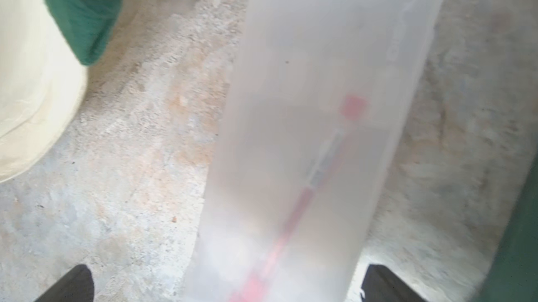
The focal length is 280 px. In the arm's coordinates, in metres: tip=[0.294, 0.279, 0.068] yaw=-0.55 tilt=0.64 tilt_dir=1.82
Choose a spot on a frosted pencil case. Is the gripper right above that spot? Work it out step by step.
Frosted pencil case: at (315, 129)
Where the gripper would land: (279, 219)
Gap right in the picture ≈ 0.017 m
Gap up in the picture ≈ 0.043 m
Picture right, in the arm's axes = (cos(yaw), sin(yaw)) = (cos(-0.55), sin(-0.55)) = (0.853, -0.523)
Picture up, in the arm's axes = (-sin(yaw), cos(yaw)) = (0.523, 0.853)
Move = gap right · picture right + gap up · picture up = 0.017 · (0.853, -0.523) + 0.043 · (0.523, 0.853) = (0.037, 0.028) m
Target = tip + move = (0.294, 0.279) + (0.037, 0.028) = (0.331, 0.307) m
Distance to move = √(0.037² + 0.028²) = 0.046 m
Lined up (within 0.02 m)? 0.046 ≥ 0.02, so no
